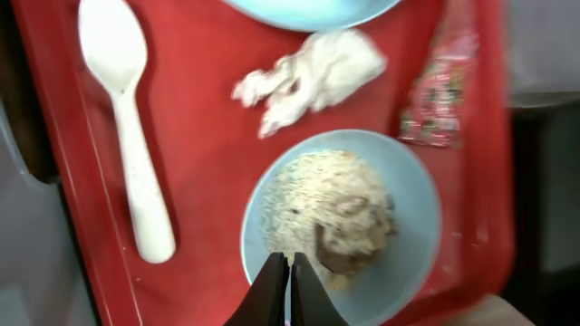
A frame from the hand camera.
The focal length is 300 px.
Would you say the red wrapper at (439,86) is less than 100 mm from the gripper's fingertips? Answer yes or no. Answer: no
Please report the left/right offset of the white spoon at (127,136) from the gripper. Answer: 9.2 cm to the left
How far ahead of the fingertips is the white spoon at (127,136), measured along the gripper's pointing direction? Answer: 8.6 cm
